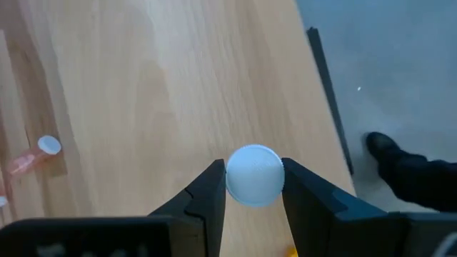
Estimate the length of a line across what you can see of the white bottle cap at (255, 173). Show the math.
True size ≈ 2.7 cm
Endpoints: (255, 144), (255, 206)
Apparent size = 206 - 144 = 62 px
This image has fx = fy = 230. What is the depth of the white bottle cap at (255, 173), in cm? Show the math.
Depth = focal length · true size / apparent size = 230 · 2.7 / 62 = 10.0 cm
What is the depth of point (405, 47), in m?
1.176
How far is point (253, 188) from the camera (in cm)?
9.9
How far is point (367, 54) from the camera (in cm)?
117.3
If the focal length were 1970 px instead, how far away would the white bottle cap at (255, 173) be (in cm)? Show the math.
Depth = focal length · true size / apparent size = 1970 · 2.7 / 62 = 85.8 cm
